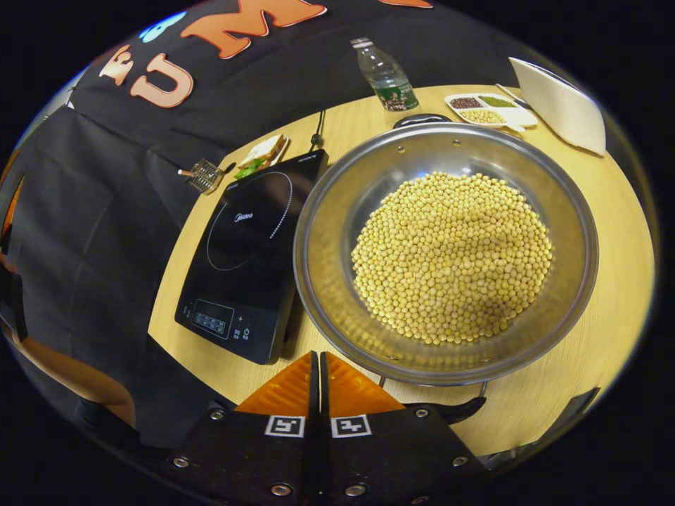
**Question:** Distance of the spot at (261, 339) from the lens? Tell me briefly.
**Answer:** In this image, the depth of the spot at (261, 339) is roughly 0.218 meters.

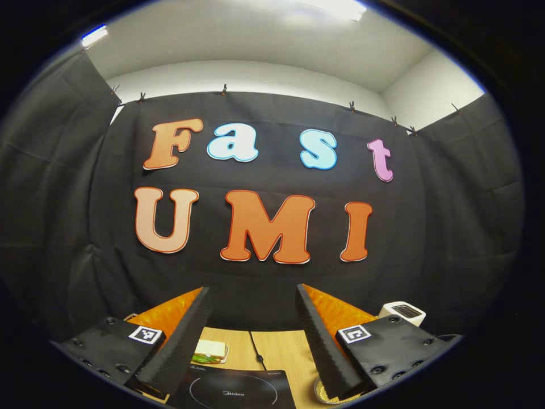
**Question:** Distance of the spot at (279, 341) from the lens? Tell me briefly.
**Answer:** In this image, the depth of the spot at (279, 341) is roughly 0.519 meters.

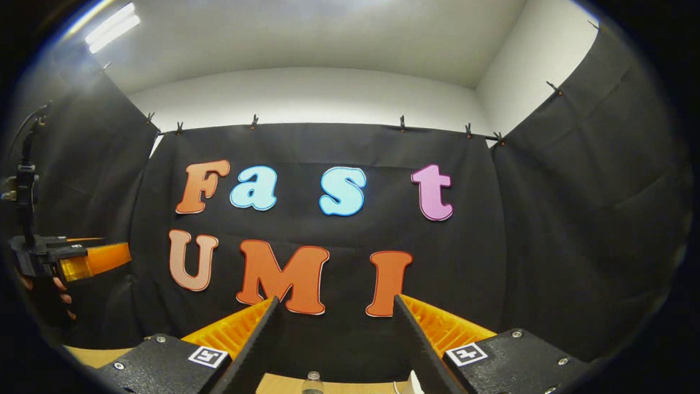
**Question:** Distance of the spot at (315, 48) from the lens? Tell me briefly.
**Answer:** In this image, the depth of the spot at (315, 48) is roughly 1.790 meters.

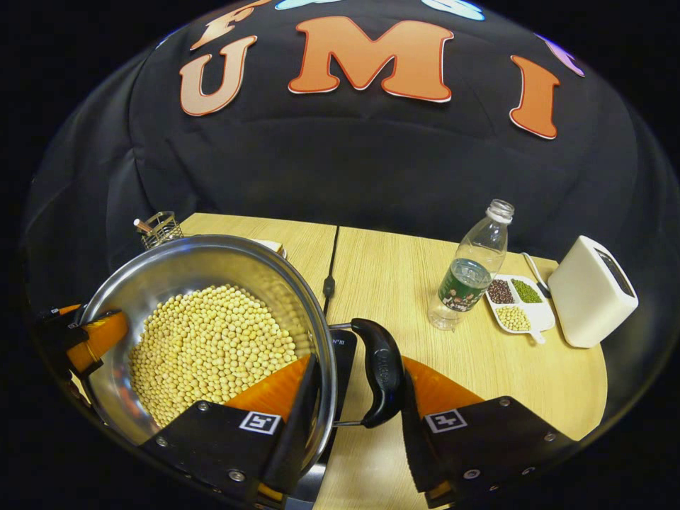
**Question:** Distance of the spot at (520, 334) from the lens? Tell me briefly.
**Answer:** In this image, the depth of the spot at (520, 334) is roughly 0.292 meters.

